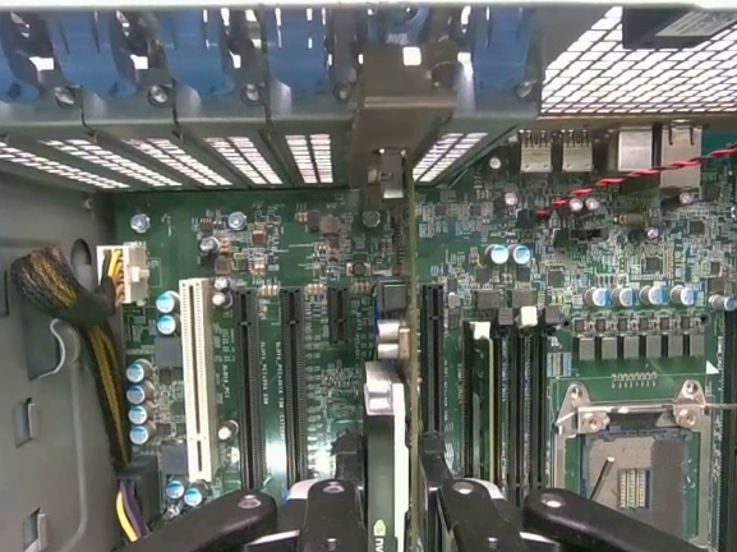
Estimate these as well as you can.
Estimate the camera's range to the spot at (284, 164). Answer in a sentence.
The spot at (284, 164) sits about 16.8 cm away.

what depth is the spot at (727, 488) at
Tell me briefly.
Estimated at 23.8 cm.

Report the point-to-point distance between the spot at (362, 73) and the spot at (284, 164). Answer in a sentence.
It's about 6.4 cm.

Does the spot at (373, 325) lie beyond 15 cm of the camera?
yes

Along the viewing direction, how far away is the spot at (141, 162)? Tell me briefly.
About 15.5 cm from the camera.

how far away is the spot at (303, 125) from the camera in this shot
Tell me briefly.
12.2 cm.

